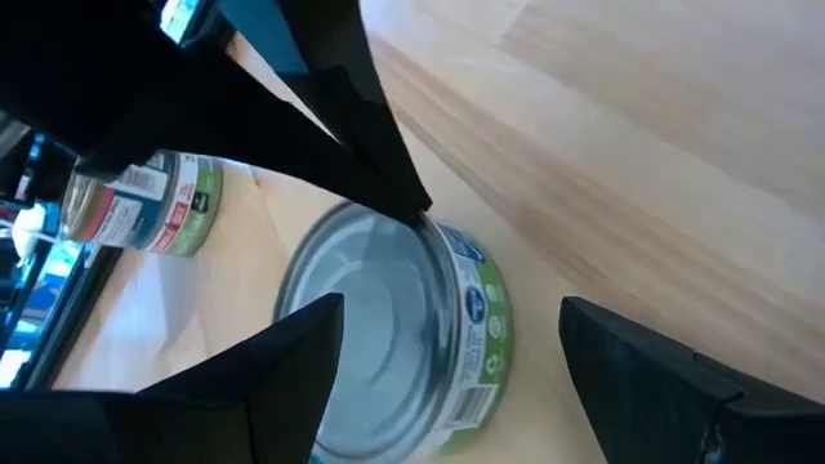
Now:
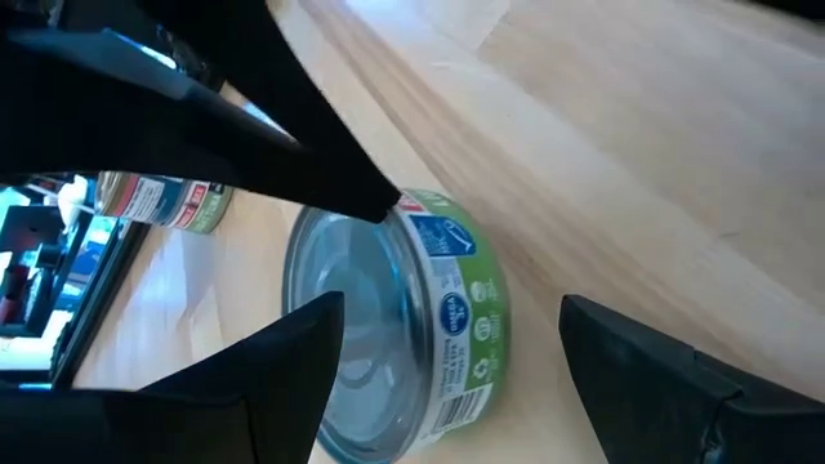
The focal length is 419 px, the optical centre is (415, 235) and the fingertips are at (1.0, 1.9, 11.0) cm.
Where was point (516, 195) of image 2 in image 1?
[547, 184]
